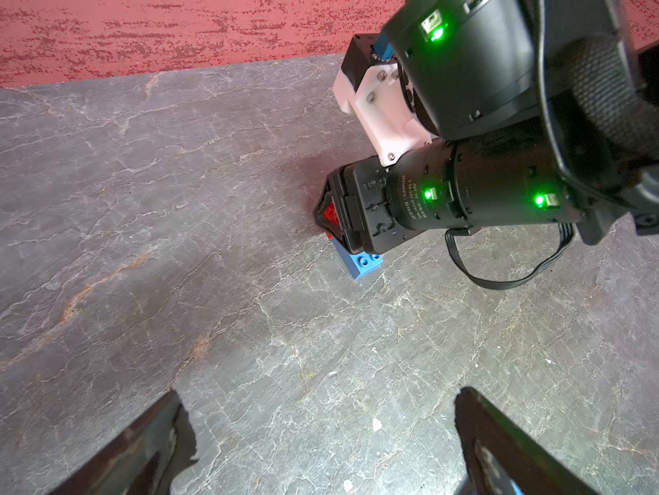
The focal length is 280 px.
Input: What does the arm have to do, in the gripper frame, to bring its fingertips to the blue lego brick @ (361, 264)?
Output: 1.7 inches to the right, 2.2 inches down and 7.2 inches forward
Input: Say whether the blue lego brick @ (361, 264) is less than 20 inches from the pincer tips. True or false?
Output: true
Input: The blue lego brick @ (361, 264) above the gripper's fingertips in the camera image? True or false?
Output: true
